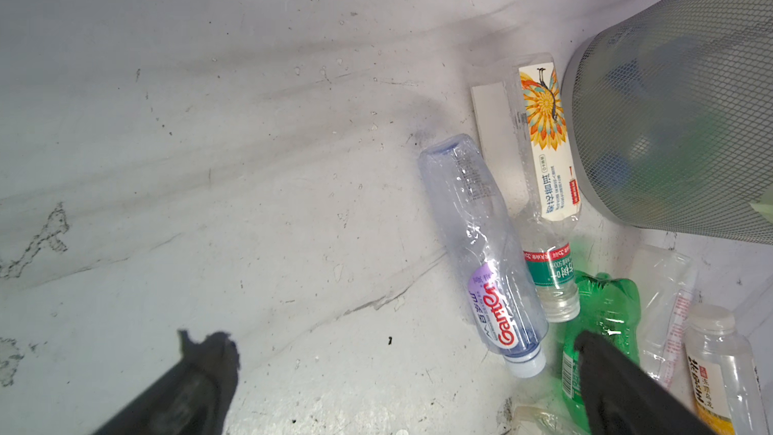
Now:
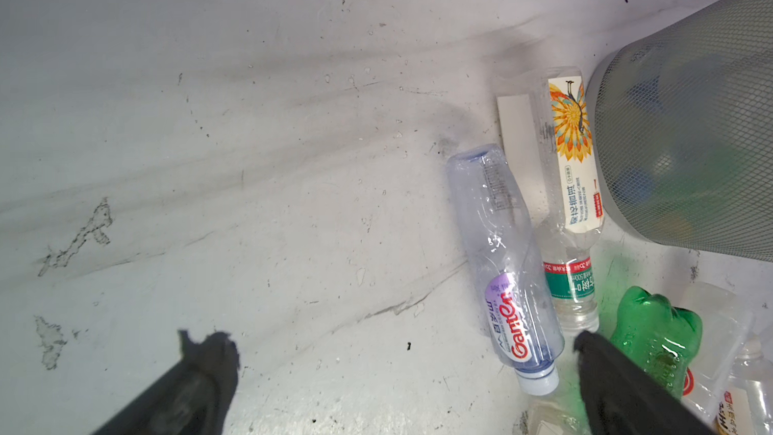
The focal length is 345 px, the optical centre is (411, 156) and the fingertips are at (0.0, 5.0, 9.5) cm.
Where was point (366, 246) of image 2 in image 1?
[343, 242]
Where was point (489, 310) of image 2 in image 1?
[472, 301]
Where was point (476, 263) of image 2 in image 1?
[457, 255]
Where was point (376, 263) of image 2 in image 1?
[354, 259]
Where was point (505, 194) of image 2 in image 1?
[480, 184]
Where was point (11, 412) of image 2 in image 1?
out of view
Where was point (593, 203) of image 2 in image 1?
[569, 190]
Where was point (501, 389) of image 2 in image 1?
[485, 377]
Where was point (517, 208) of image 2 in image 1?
[494, 198]
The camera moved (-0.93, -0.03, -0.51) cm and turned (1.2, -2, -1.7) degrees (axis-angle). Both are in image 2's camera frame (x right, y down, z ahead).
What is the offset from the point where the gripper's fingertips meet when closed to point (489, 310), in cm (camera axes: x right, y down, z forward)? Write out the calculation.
Same point in image 1: (472, 301)
Lens distortion: small
Without the rotation = (472, 301) rotated by (-1.2, 2, 1.7) degrees = (481, 313)
Disparity in x = 481 - 489 = -8 px, too small to triangulate
Depth: about 25.8 cm
Right of the camera: about 5.8 cm
Down from the camera: about 10.8 cm
From the fingertips = (right, down, depth) - fingertips = (5.8, 10.8, 25.8) - (0.0, 5.0, 9.5) = (5.8, 5.8, 16.3) cm
If I closed now, would that point be between the fingertips? no
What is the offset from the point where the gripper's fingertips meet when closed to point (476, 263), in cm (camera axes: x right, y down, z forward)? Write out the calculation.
Same point in image 1: (457, 255)
Lens distortion: small, but non-square pixels can throw off triangulation
Depth: about 26.8 cm
Right of the camera: about 5.1 cm
Down from the camera: about 7.8 cm
From the fingertips = (right, down, depth) - fingertips = (5.1, 7.8, 26.8) - (0.0, 5.0, 9.5) = (5.1, 2.8, 17.3) cm
If I closed now, would that point be between the fingertips? no
